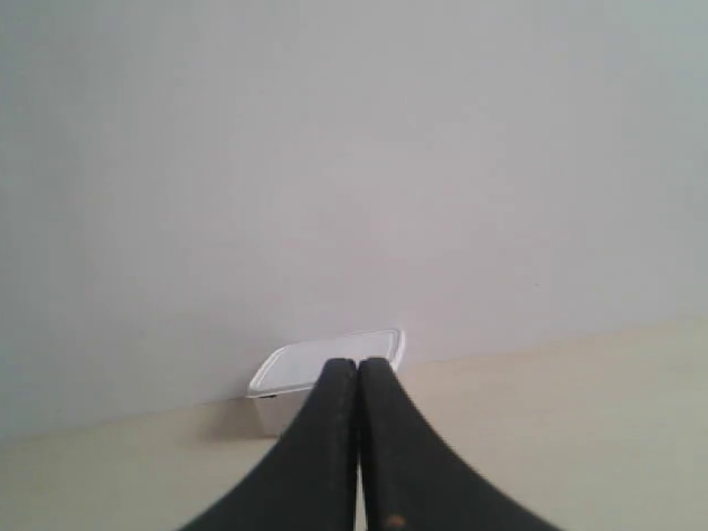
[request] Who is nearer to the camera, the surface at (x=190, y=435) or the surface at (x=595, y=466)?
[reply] the surface at (x=595, y=466)
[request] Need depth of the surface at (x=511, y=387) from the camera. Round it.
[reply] 0.66 metres
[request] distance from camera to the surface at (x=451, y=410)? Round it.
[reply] 0.65 metres
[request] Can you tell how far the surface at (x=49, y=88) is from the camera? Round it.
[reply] 0.72 metres
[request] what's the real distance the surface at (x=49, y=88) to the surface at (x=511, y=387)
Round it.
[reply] 0.70 metres
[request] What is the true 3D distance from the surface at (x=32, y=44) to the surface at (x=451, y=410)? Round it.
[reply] 0.70 metres
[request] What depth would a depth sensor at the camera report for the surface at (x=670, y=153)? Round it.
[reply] 0.66 metres
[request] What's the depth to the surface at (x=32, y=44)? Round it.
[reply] 0.71 metres
